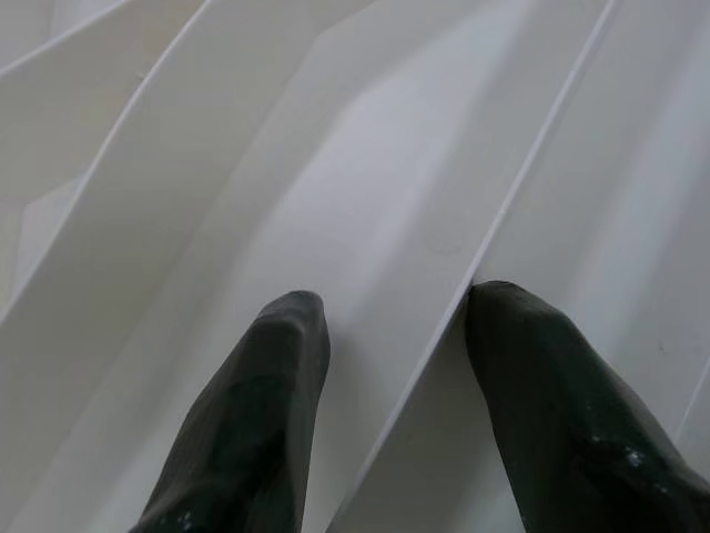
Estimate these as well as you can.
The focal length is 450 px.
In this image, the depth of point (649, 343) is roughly 99 mm.
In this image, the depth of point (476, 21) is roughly 138 mm.
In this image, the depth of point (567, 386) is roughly 62 mm.
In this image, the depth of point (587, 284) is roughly 107 mm.
